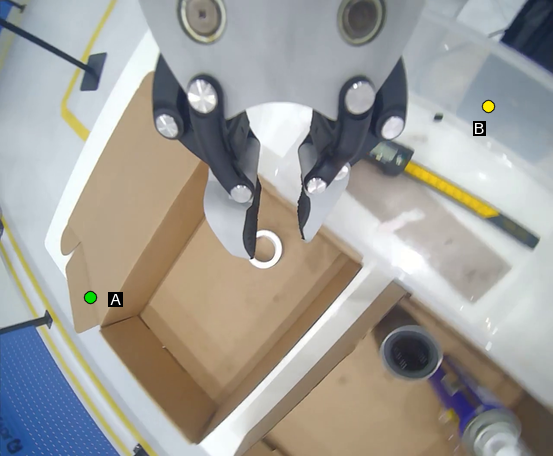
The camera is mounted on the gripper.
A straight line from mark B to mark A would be six hundred one millimetres long.
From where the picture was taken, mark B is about two hundred eleven millimetres away.
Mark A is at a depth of three hundred fourteen millimetres.
